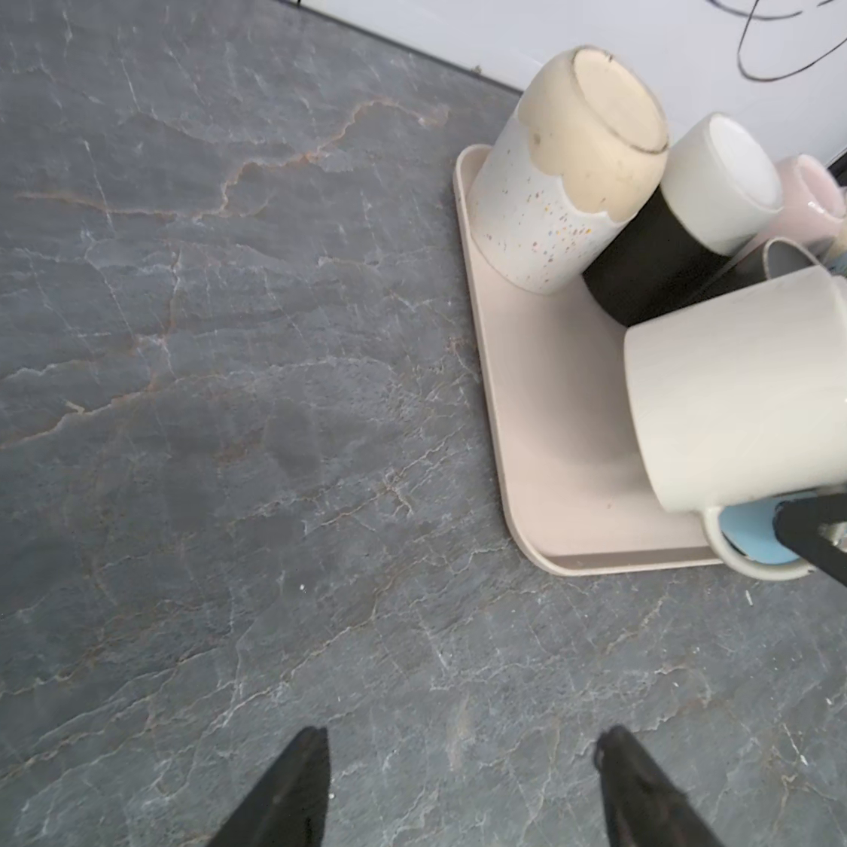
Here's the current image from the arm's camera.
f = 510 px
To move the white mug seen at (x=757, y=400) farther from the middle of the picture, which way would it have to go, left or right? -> right
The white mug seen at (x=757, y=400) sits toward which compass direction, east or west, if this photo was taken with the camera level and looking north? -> east
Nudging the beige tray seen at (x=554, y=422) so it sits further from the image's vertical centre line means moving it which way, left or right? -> right
